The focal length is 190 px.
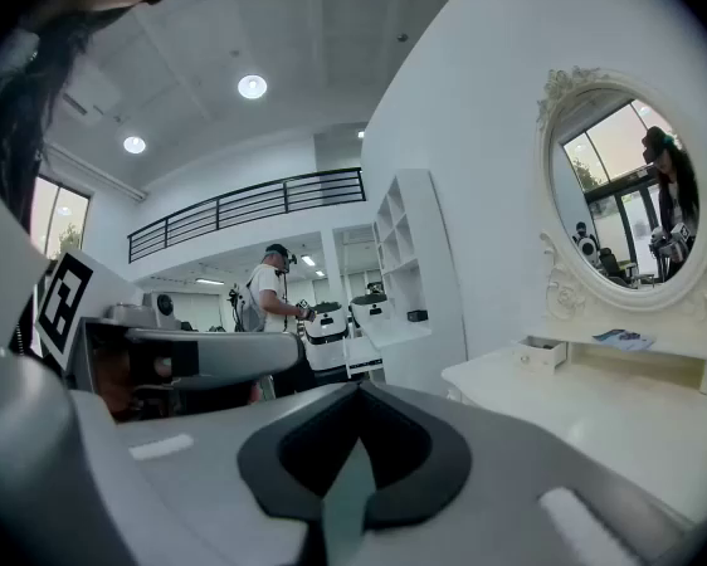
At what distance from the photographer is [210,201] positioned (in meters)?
3.476

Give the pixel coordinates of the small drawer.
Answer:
(544, 352)

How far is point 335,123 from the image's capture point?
11.933ft

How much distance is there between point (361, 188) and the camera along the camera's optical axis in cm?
358.2

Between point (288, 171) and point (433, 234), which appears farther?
point (288, 171)

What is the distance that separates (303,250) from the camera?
174.36 inches

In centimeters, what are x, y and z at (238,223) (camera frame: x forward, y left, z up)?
(342.3, 232.1, 121.1)

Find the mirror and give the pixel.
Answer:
(624, 206)

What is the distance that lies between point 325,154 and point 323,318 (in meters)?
3.684

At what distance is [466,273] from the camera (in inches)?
42.02

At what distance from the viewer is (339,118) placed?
3.521m

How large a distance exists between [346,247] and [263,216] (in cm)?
202.0

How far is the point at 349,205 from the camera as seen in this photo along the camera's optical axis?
344.9 centimetres

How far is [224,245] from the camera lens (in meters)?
3.358

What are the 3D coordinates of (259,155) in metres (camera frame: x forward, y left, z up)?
(3.702, 2.188, 2.973)

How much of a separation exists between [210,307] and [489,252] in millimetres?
7568

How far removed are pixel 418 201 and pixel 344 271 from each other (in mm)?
4124

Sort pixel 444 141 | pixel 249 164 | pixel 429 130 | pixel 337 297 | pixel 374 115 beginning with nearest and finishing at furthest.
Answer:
pixel 444 141
pixel 429 130
pixel 374 115
pixel 337 297
pixel 249 164

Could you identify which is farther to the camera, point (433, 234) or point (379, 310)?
point (379, 310)
